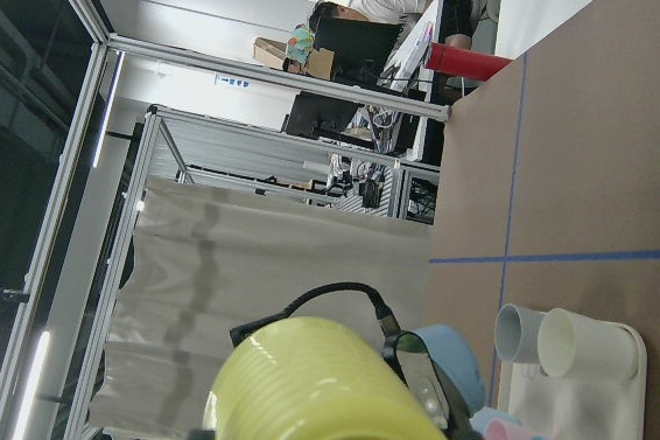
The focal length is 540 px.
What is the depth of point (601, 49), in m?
0.790
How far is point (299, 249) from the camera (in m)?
1.710
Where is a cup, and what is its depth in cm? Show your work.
Position in the image: (578, 346)
Edge pixels: (586, 377), (589, 318)
Apparent span = sqrt((589 - 586)**2 + (377 - 318)**2) = 59 px
True span ~ 6.6 cm
Depth = focal length * true span / apparent span = 540 * 6.6 / 59 = 60.4 cm
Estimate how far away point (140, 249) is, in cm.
173.6
